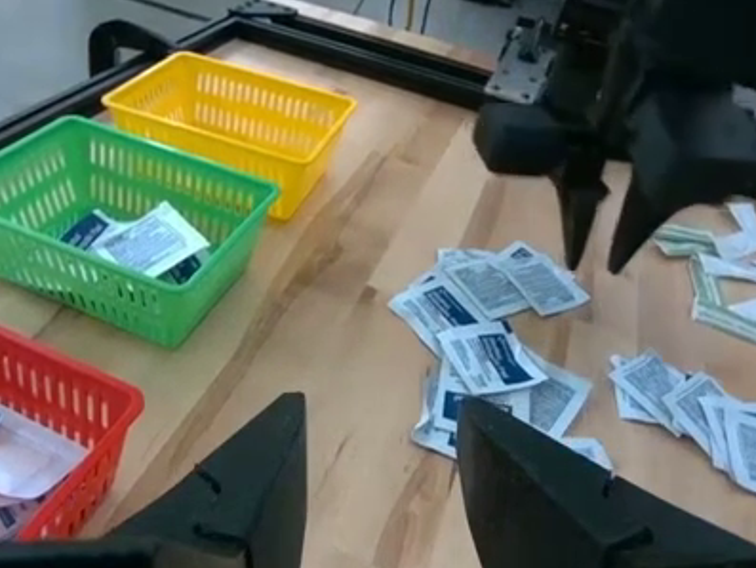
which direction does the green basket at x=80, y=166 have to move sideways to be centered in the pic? right
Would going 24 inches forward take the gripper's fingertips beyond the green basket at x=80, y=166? yes
